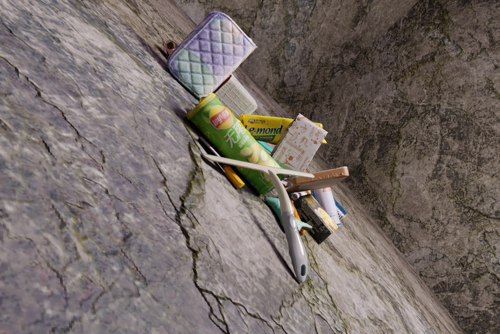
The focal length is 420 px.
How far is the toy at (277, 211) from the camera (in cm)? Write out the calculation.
Edge pixels: (264, 198), (301, 229)
Physical size ≈ 9.6 cm
Apparent size = sqrt((301 - 264)^2 + (229 - 198)^2) = 48 px
Distance = focal length * physical size / apparent size = 420 * 9.6 / 48 = 84.0 cm
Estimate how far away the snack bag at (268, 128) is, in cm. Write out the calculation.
Edge pixels: (237, 118), (290, 123)
Physical size ≈ 14.4 cm
Apparent size = sqrt((290 - 237)^2 + (123 - 118)^2) = 53 px
Distance = focal length * physical size / apparent size = 420 * 14.4 / 53 = 114.1 cm
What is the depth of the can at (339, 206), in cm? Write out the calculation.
Edge pixels: (311, 190), (344, 218)
Physical size ≈ 12.0 cm
Apparent size = sqrt((344 - 311)^2 + (218 - 190)^2) = 43 px
Distance = focal length * physical size / apparent size = 420 * 12.0 / 43 = 117.2 cm
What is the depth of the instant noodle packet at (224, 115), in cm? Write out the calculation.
Edge pixels: (211, 98), (246, 132)
Physical size ≈ 11.7 cm
Apparent size = sqrt((246 - 211)^2 + (132 - 98)^2) = 49 px
Distance = focal length * physical size / apparent size = 420 * 11.7 / 49 = 100.3 cm
